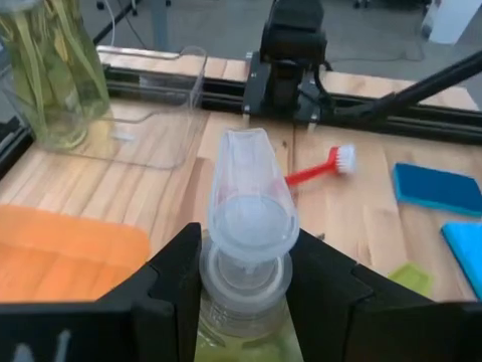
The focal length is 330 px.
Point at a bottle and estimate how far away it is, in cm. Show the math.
Location: (245, 330)
Endpoints: (203, 245), (292, 245)
Size in the image = 292 − 203 = 89 px
Actual size ≈ 2.4 cm
Depth = focal length × actual size / size in the image = 330 × 2.4 / 89 = 8.9 cm
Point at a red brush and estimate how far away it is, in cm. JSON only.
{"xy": [341, 160], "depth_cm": 43.7}
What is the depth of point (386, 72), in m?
2.42
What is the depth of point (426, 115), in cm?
54.0
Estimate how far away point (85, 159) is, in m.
0.47
